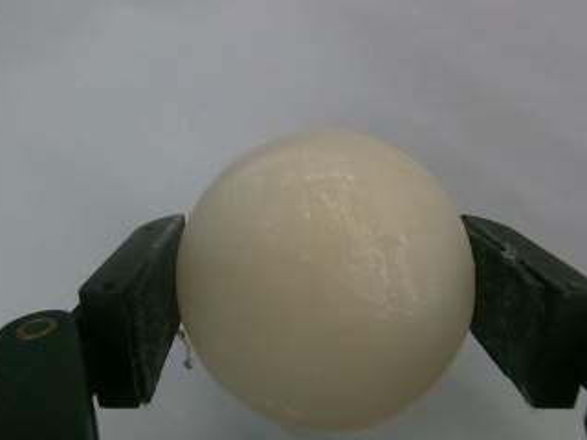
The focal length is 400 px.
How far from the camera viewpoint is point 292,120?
5.75 inches

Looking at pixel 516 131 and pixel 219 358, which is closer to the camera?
pixel 219 358

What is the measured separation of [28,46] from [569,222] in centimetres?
21.5

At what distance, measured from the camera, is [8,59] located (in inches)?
6.34

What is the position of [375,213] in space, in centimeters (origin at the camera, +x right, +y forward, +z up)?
(1.6, 7.9, 0.1)

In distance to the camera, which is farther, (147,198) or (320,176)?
(147,198)

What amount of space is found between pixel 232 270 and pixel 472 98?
111mm

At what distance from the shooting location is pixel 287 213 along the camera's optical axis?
0.078 m

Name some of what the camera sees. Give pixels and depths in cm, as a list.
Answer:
- soap (325,279): 7.7 cm

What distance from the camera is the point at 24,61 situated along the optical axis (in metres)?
0.160

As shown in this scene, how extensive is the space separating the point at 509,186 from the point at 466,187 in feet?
0.046

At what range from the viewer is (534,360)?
0.071 metres

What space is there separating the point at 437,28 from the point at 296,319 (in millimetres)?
125

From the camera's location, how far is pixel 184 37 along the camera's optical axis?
0.155 metres

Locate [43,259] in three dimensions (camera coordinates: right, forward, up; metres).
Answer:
(-0.093, 0.147, -0.015)

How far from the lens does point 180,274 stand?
8.6cm

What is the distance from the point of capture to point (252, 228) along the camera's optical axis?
0.079 metres

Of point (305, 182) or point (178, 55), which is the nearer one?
point (305, 182)
